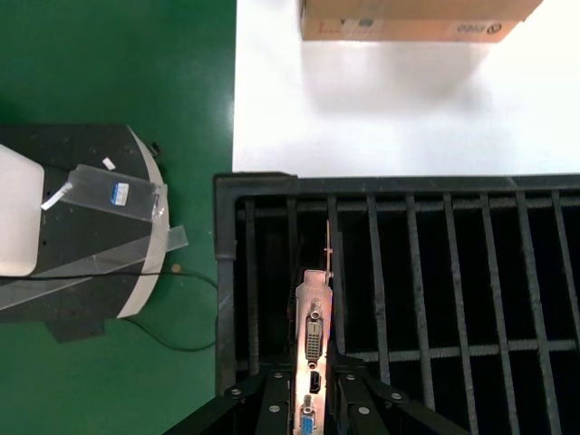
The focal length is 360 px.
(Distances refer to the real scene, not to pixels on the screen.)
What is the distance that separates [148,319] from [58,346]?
0.271 metres

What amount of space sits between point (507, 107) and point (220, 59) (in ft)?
3.261

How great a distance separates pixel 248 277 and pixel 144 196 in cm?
68.4

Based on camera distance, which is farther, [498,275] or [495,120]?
[495,120]

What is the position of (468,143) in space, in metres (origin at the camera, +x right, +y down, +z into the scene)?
(0.253, -0.110, 0.507)

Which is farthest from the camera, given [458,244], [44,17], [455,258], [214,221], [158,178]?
[44,17]

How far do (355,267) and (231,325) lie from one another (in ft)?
0.479

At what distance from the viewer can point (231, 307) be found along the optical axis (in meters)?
0.301

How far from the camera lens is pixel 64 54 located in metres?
1.190

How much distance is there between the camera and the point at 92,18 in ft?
4.001

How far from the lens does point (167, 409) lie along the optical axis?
3.439 feet

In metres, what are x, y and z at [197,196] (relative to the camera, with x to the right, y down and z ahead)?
(-0.307, -0.077, 1.153)

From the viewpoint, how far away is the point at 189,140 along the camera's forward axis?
3.869 ft

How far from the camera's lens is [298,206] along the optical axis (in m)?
0.347

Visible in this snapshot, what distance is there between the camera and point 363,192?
33.5cm

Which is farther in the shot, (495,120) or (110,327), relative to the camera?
(110,327)

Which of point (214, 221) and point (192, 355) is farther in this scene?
point (192, 355)

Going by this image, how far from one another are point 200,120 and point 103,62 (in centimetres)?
38.8

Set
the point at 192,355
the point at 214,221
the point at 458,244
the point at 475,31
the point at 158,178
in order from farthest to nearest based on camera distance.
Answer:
the point at 192,355
the point at 158,178
the point at 475,31
the point at 458,244
the point at 214,221

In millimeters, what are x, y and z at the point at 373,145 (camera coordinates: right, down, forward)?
(115, -105, 499)

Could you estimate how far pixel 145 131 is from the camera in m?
1.171

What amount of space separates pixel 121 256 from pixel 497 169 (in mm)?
830

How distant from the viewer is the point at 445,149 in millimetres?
503
